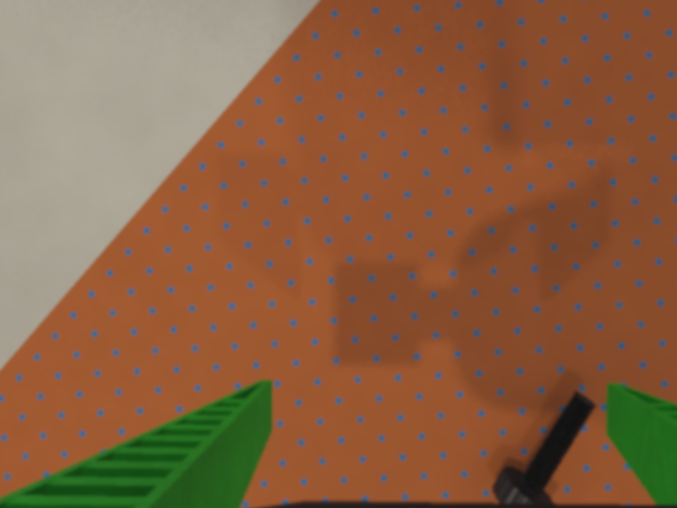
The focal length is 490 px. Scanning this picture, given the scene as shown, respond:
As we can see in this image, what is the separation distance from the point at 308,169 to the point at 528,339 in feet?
0.32

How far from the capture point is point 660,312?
0.522 ft

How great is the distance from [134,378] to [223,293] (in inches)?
1.73

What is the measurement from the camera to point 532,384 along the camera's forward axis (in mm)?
168

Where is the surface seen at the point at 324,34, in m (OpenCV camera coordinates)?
(-0.005, -0.076, 0.161)

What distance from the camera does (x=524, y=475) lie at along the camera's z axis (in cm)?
16.2

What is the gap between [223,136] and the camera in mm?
170

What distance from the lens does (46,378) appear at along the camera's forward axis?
0.620 feet

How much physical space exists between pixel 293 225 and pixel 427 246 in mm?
47

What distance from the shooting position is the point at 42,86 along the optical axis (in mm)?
176

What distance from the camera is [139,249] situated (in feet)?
0.59

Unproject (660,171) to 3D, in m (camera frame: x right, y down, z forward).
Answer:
(0.109, -0.028, 0.153)

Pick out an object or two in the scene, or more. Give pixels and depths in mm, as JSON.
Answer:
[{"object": "bolt", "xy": [545, 459], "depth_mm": 158}]

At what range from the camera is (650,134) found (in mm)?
152
